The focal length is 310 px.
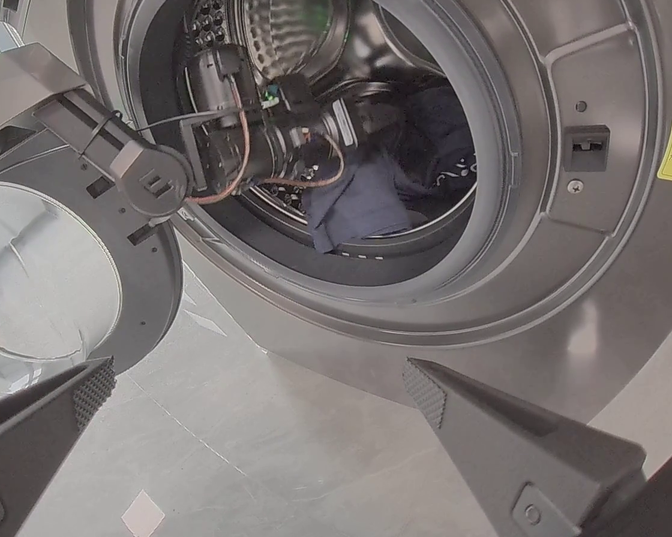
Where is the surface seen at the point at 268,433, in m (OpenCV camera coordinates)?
(-0.110, 0.313, 0.555)

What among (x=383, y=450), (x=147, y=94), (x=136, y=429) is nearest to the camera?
(x=147, y=94)

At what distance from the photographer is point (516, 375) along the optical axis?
296 millimetres

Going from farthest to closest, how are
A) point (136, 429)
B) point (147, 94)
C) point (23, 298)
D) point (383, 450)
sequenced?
point (136, 429)
point (383, 450)
point (23, 298)
point (147, 94)

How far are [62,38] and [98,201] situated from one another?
18.2cm

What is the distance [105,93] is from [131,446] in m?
0.734

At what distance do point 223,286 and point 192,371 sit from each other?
1.184ft

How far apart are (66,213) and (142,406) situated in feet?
1.937

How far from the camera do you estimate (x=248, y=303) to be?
1.542 ft

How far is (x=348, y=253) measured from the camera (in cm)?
35.0

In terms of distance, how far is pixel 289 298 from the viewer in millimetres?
391

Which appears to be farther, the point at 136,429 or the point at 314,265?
the point at 136,429

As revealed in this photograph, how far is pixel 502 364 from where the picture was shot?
29.1 cm

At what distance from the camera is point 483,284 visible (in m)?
0.228

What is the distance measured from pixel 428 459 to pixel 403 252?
35.2cm

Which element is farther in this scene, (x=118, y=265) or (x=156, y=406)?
(x=156, y=406)

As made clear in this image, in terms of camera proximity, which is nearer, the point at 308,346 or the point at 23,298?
the point at 23,298

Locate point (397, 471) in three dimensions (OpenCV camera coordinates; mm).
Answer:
(107, 314, 459)

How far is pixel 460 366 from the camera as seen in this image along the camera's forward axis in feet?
1.074

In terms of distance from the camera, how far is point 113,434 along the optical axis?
0.608 meters

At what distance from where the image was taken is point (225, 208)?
34.4 cm

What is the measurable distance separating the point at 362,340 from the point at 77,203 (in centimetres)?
36.5

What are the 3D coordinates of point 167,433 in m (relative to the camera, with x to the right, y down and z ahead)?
(-0.339, 0.381, 0.590)
